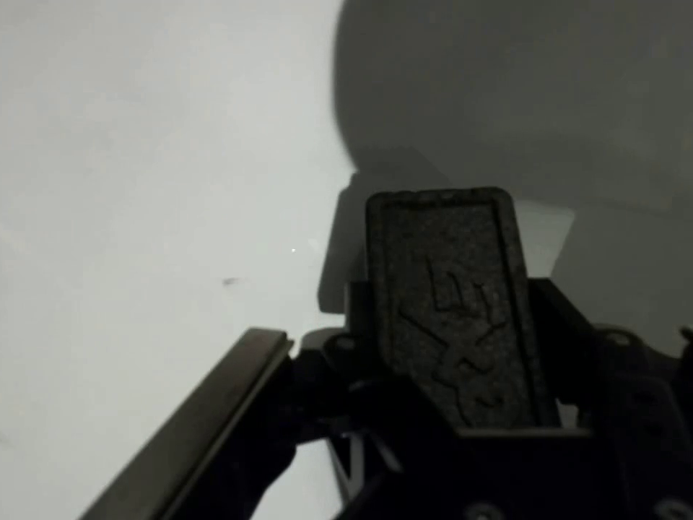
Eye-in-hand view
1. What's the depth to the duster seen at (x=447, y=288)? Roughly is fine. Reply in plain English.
Looks like 16 cm.
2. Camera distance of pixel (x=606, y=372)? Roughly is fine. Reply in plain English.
Around 11 cm.
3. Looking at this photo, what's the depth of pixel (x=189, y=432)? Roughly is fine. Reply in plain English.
That's 9 cm.
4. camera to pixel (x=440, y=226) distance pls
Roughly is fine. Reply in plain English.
Approximately 17 cm.
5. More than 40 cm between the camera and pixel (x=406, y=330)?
No.
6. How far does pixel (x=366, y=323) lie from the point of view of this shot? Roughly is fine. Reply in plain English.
14 cm or so.
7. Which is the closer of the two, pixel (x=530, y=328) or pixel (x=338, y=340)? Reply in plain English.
It looks like pixel (x=338, y=340) is nearer.
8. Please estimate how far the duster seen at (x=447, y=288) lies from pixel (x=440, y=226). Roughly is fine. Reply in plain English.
About 2 cm apart.
